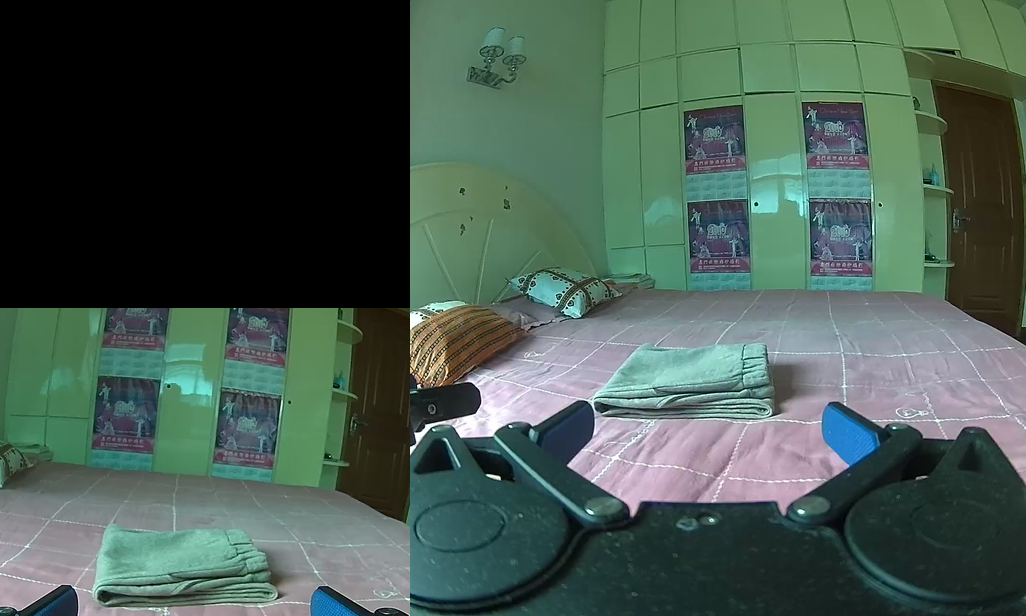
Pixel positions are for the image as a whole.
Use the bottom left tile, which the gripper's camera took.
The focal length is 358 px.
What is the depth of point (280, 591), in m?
0.62
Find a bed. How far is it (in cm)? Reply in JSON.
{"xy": [314, 521], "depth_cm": 108.1}
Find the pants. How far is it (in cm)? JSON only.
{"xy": [184, 567], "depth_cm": 59.0}
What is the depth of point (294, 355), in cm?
213.4
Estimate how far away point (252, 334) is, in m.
2.07
